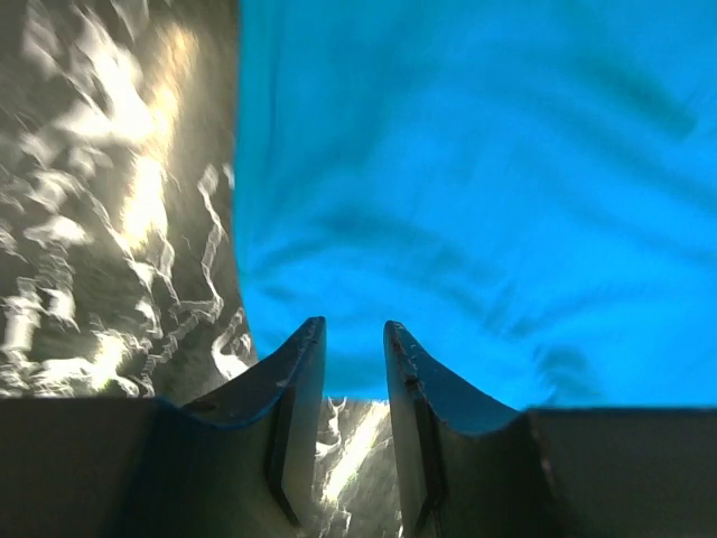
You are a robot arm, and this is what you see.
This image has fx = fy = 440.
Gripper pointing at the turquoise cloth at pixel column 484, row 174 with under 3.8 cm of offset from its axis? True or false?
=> False.
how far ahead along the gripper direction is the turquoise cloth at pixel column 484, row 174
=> About 7.3 cm.
